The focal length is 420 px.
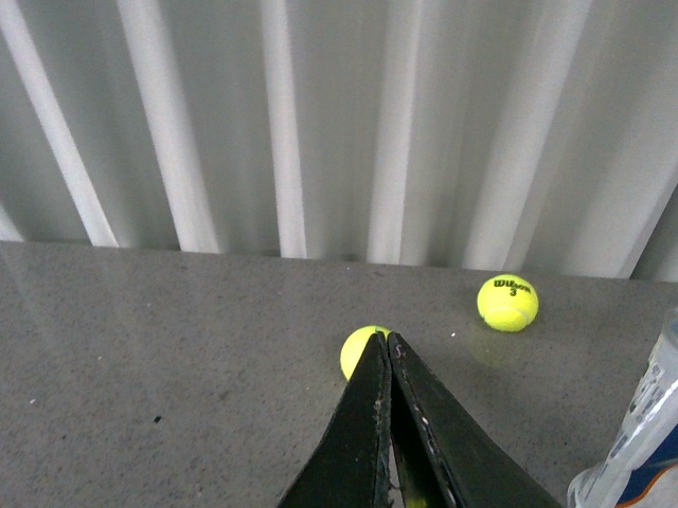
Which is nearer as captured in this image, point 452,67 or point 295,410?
point 295,410

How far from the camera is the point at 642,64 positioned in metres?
0.463

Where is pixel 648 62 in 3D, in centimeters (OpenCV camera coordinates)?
(34.2, -21.7, 46.1)

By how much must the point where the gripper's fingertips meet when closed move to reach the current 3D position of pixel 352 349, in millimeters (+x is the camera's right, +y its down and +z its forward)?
(5, 67, 319)

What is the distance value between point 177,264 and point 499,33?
1.662 ft

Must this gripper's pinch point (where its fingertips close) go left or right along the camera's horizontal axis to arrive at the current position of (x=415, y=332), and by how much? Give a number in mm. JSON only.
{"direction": "right", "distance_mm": 85}

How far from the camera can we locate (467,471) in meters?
0.061

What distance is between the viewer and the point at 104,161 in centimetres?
56.4

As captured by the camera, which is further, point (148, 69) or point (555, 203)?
point (555, 203)

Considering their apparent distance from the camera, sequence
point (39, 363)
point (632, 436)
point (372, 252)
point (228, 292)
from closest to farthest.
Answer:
1. point (632, 436)
2. point (39, 363)
3. point (228, 292)
4. point (372, 252)

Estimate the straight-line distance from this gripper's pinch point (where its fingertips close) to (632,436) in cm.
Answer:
23.3

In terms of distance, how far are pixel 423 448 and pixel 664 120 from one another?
23.27 inches

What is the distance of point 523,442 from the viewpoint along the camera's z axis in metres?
0.397

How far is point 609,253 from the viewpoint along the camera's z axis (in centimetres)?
59.7

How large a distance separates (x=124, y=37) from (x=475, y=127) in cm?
42.3

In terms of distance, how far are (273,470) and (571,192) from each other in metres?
0.495

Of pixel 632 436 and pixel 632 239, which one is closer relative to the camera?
pixel 632 436

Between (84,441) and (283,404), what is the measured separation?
182mm

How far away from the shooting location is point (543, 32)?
441mm

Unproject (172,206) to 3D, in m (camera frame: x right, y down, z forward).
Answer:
(-0.239, -0.077, 0.607)

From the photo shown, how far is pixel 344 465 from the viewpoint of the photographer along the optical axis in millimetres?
61

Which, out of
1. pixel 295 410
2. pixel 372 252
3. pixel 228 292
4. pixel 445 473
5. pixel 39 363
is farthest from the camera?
pixel 372 252

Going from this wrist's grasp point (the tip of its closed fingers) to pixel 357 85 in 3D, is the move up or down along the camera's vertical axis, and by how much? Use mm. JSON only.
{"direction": "up", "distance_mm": 227}

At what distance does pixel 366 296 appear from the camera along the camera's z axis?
0.571 m

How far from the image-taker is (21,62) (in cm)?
48.1

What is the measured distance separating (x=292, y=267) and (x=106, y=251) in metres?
0.286

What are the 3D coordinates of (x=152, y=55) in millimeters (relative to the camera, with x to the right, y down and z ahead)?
(-209, -230, 470)
